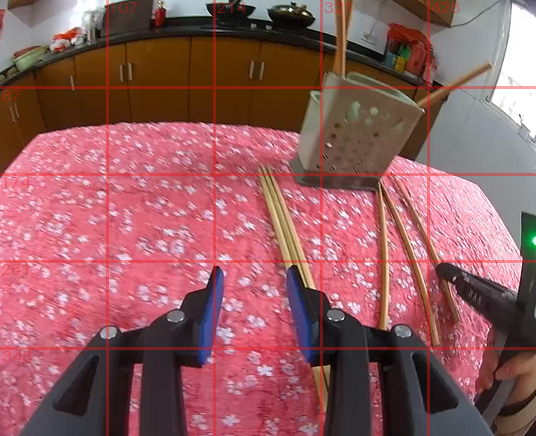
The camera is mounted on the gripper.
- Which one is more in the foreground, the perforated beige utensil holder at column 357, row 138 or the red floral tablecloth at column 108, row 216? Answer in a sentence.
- The red floral tablecloth is closest.
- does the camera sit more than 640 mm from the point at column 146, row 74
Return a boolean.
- True
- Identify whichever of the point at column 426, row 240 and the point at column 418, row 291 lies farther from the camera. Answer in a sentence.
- The point at column 426, row 240 is more distant.
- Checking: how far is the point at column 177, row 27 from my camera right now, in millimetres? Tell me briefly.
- Approximately 952 mm.
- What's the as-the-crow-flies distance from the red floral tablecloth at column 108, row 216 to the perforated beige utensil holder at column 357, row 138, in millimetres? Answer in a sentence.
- My estimate is 285 mm.
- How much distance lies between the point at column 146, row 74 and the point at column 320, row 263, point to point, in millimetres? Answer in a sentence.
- It comes to 1351 mm.
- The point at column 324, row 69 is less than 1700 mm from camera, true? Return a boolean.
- True
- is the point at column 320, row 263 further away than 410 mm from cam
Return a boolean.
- False
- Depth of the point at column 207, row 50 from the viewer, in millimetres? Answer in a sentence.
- It's 954 mm away.
